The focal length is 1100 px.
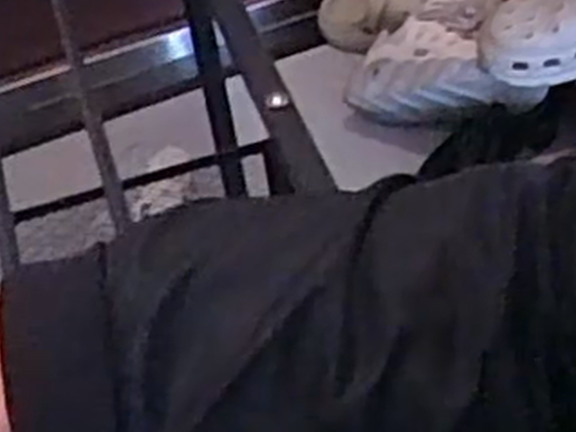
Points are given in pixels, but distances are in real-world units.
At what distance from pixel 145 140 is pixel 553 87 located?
44.5 centimetres

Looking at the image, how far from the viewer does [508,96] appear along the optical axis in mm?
1169

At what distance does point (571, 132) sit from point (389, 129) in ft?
0.722

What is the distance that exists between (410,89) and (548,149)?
6.99 inches

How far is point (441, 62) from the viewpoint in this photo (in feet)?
3.921

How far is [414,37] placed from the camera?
4.087 feet

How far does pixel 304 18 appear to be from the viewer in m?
1.520

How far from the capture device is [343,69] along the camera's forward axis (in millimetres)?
1431

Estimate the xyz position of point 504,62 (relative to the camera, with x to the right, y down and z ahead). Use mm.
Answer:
(220, -156, 1103)

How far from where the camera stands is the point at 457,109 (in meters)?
1.247

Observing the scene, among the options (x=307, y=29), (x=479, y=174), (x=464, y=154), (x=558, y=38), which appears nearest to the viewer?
(x=479, y=174)

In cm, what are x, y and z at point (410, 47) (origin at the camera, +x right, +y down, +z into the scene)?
(14.0, -19.2, 124.8)

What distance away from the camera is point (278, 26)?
1517mm

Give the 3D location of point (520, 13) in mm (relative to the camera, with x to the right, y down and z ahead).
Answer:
(240, -209, 1120)

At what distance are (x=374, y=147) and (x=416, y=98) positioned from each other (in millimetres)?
121

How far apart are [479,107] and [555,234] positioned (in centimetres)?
90.7

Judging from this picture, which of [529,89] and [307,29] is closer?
[529,89]

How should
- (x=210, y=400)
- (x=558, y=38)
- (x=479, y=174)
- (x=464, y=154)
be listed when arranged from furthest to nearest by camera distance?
(x=464, y=154) → (x=558, y=38) → (x=479, y=174) → (x=210, y=400)

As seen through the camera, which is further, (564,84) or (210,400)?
(564,84)

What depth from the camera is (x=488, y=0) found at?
1281 mm

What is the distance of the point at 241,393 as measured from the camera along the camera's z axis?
0.332 meters

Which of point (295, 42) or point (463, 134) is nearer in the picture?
point (463, 134)

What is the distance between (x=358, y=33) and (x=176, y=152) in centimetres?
32.5
